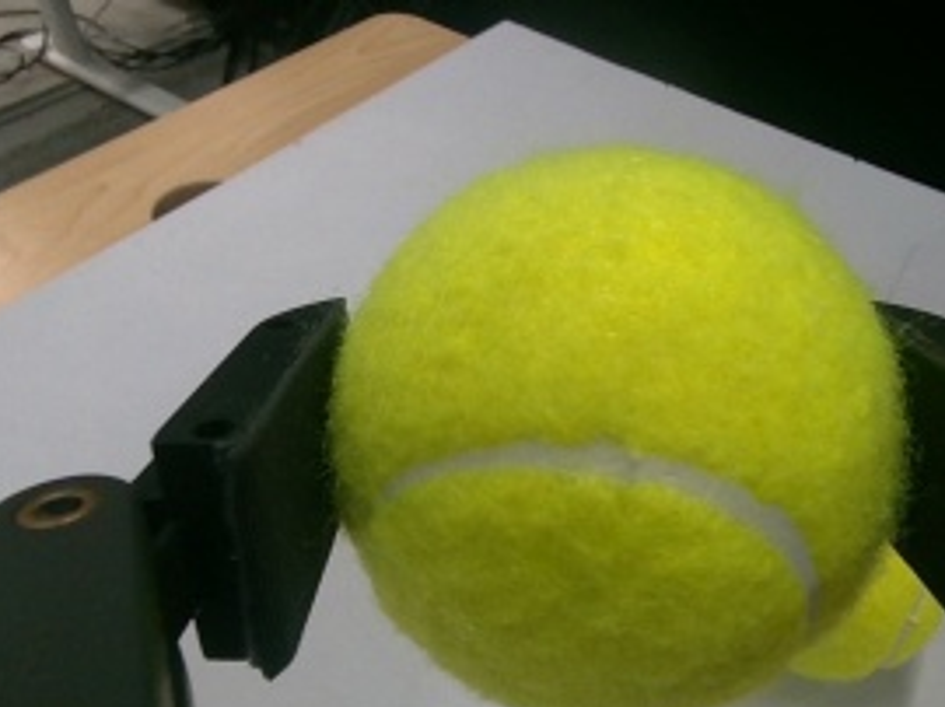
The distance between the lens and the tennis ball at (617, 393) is 7.2 centimetres.
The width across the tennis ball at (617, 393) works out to 6.4 centimetres.
